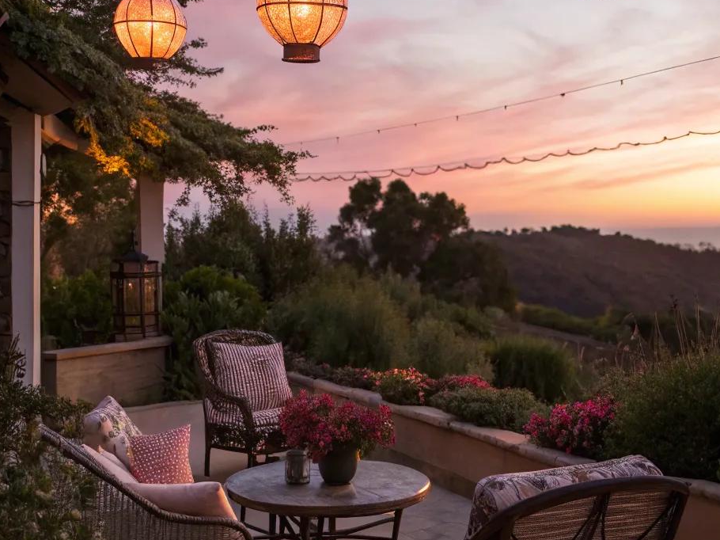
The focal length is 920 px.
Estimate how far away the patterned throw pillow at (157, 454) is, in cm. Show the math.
Opposite edges: (129, 454), (189, 454)
Actual size: about 26.2 cm
Size in the image = 189 - 129 = 60 px
Depth = focal length * actual size / size in the image = 920 * 26.2 / 60 = 401.7 cm
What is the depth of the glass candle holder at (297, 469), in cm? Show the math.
Opposite edges: (297, 449), (297, 485)
Actual size: about 16.7 cm
Size in the image = 485 - 449 = 36 px
Depth = focal length * actual size / size in the image = 920 * 16.7 / 36 = 426.8 cm
